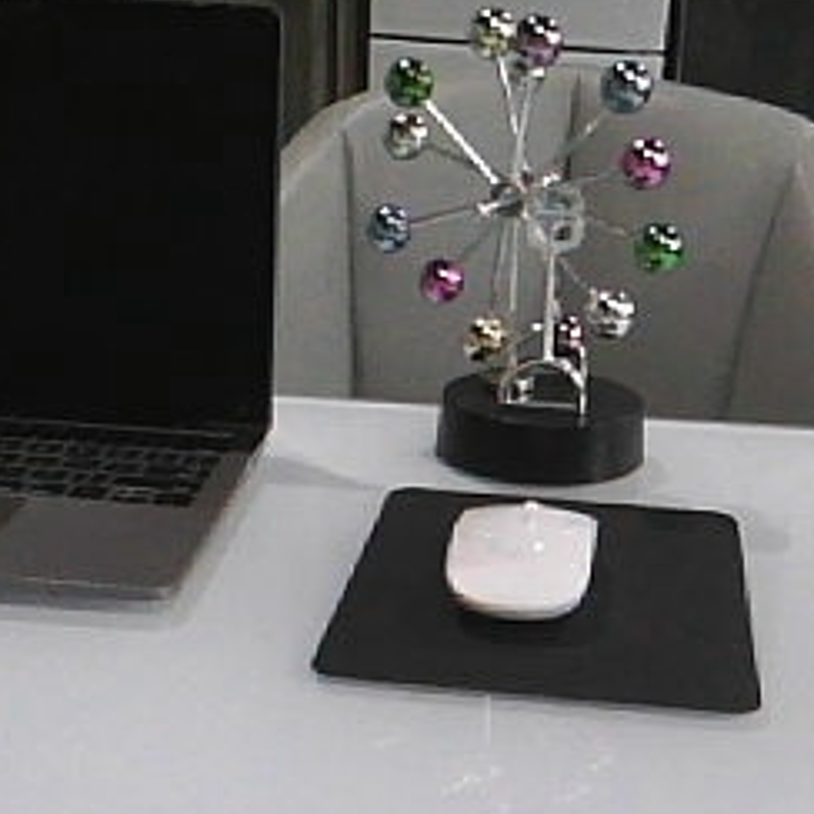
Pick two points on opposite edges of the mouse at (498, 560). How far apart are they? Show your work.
Physical span ≈ 5.8 cm
Edges: (448, 560), (592, 560)
Span in pixels = 592 − 448 = 144 px
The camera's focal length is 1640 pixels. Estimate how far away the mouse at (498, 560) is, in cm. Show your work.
Distance from the camera = focal length × physical span / span in pixels = 1640 × 5.8 / 144 = 66.1 cm
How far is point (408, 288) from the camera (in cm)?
108.0
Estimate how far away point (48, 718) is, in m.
0.569
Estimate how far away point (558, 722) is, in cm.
58.3
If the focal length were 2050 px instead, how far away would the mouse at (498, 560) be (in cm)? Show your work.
Distance from the camera = focal length × physical span / span in pixels = 2050 × 5.8 / 144 = 82.6 cm
